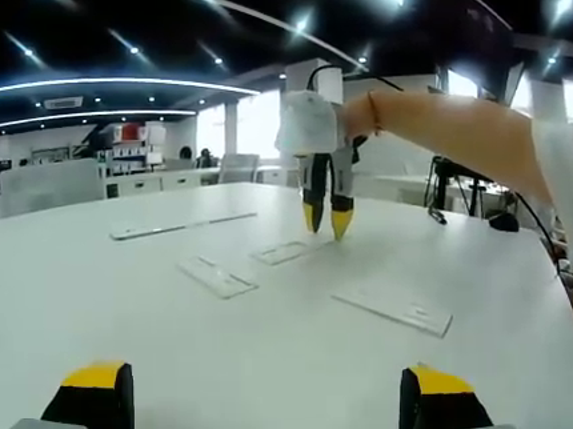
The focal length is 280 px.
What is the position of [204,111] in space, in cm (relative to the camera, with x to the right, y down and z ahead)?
(-177.2, -232.7, 579.8)

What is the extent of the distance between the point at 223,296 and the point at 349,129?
243 millimetres

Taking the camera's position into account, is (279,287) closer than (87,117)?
Yes

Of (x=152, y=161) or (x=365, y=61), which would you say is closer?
(x=365, y=61)

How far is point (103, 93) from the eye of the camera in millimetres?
4572

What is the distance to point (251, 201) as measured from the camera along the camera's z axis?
77.5cm

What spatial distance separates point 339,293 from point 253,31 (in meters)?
4.122

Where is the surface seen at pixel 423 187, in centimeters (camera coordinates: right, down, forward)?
(103.2, -21.8, 194.7)

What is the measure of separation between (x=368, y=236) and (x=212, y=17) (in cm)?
370.6

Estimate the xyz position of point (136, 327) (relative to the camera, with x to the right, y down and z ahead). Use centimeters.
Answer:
(-11.1, 8.3, 17.7)

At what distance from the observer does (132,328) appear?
174 mm

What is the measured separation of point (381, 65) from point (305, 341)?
5043 millimetres

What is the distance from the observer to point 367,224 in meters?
0.529

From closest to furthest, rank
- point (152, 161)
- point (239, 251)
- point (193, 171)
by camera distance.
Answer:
point (239, 251) < point (193, 171) < point (152, 161)

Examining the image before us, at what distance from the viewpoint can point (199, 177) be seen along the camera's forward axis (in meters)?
2.532

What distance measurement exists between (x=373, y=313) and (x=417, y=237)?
10.98 inches

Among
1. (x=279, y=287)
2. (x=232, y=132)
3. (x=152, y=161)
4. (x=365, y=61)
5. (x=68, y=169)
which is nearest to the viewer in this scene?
(x=279, y=287)

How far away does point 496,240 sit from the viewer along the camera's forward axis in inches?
17.42

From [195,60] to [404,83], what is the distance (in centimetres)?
355.8

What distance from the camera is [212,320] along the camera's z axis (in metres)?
0.199

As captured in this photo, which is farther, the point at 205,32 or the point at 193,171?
the point at 205,32

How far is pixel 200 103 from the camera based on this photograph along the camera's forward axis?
584.6 cm

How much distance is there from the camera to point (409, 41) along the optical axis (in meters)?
3.176
